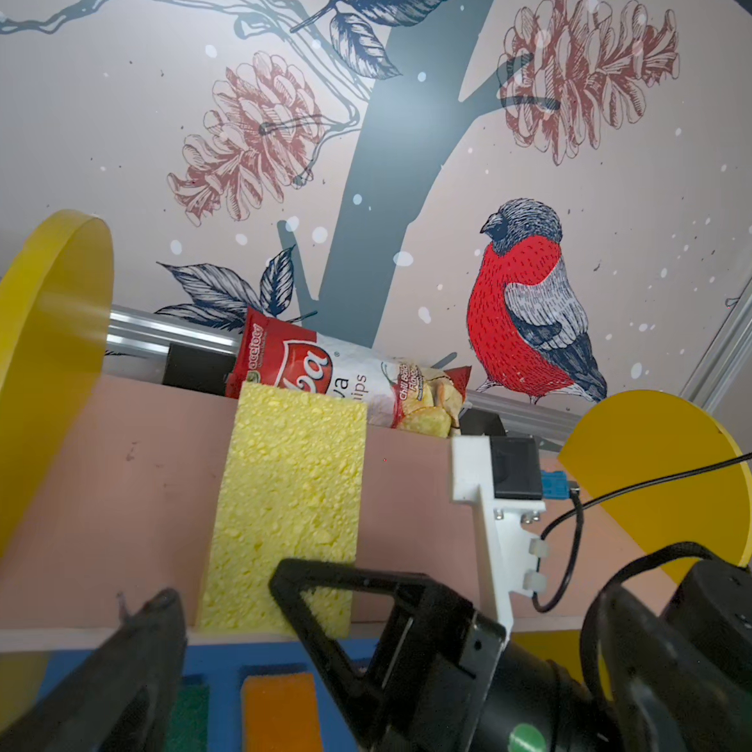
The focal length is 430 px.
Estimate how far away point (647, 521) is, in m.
0.426
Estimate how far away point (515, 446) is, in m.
0.226
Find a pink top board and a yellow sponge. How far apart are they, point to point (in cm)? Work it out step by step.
Pink top board: at (116, 529), depth ≈ 22.5 cm
Yellow sponge: at (291, 481), depth ≈ 23.2 cm
Offset across the image ≈ 9.2 cm
Depth offset = 23.2 − 22.5 = 0.7 cm
Total distance = √(offset across the image² + depth offset²) = √(9.2² + 0.7²) = 9.2 cm
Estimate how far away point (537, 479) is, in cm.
21.9
